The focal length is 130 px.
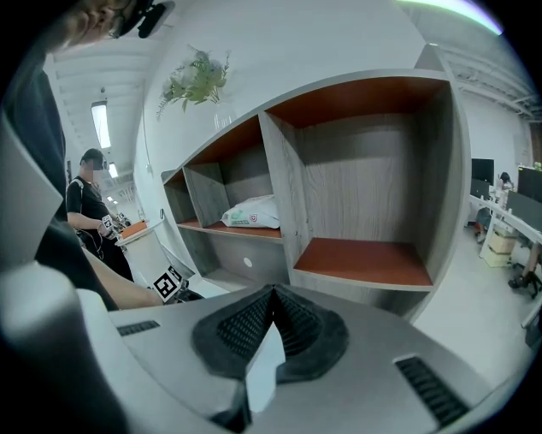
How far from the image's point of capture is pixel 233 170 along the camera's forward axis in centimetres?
41.2

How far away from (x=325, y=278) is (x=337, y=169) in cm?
21.9

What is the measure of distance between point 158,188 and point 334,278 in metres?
1.612

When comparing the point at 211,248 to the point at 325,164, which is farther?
the point at 211,248

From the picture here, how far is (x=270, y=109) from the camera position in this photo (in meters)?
0.155

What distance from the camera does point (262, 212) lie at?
265mm

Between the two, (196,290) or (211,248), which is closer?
(196,290)

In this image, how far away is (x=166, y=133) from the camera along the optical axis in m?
0.639

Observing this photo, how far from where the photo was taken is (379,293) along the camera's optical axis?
267mm

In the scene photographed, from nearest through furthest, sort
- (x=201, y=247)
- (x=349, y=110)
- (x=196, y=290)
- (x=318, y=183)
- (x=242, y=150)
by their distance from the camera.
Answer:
(x=349, y=110)
(x=318, y=183)
(x=242, y=150)
(x=196, y=290)
(x=201, y=247)

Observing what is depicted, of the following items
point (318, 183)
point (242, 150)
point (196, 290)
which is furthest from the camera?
point (196, 290)

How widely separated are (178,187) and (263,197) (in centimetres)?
53.1

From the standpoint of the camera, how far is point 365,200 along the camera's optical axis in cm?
23.5

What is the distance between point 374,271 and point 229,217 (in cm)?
32.9

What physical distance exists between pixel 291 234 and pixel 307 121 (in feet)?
0.734

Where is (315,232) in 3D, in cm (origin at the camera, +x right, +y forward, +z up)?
(11.8, 32.6, -4.0)

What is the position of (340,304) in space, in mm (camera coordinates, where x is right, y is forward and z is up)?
(41, 62, -52)

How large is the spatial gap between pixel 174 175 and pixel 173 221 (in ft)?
2.922

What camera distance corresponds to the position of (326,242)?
29.6cm

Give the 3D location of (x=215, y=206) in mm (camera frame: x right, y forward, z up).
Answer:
(-195, 437, 37)

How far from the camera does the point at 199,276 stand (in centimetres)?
68.0

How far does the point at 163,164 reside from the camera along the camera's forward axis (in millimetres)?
799

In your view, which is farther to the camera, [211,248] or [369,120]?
[211,248]
